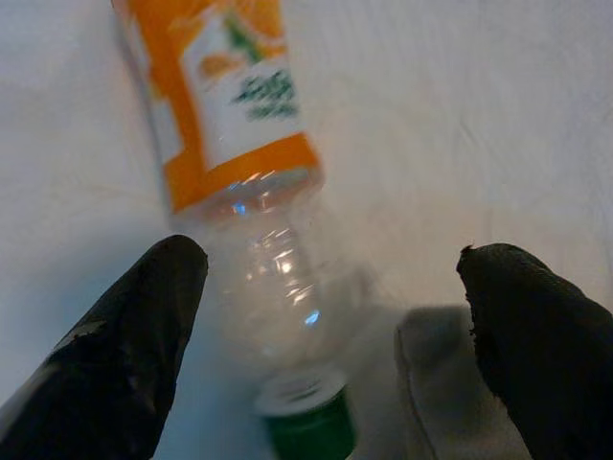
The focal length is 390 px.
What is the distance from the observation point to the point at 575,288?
0.08 meters

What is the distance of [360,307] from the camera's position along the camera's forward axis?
0.18 m

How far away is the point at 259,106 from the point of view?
0.13m

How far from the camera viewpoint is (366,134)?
21.0 centimetres

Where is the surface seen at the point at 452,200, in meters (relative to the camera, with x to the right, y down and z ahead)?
(0.085, -0.015, 0.224)

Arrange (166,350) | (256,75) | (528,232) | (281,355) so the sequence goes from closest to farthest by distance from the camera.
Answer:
(166,350)
(256,75)
(281,355)
(528,232)

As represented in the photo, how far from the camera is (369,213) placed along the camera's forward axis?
19.7cm

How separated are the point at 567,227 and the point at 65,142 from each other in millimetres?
293

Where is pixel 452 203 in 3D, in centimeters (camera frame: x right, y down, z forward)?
(8.5, -1.3, 22.3)

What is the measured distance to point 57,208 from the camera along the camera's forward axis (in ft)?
0.46

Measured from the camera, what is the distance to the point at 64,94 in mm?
149

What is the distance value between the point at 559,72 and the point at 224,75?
295 millimetres

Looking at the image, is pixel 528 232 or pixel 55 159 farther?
pixel 528 232

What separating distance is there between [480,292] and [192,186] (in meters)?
0.09

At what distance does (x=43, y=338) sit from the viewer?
0.432 ft

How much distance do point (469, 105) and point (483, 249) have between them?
0.611 feet

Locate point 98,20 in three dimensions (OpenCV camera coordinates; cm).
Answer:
(-8.4, -8.4, 15.8)

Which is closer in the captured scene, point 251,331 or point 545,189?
point 251,331

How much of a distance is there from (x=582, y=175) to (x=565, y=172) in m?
0.02

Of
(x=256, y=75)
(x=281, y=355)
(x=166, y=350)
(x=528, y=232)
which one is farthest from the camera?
(x=528, y=232)

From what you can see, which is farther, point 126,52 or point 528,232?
point 528,232

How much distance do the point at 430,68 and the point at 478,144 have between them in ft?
0.18

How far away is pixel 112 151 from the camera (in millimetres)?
150
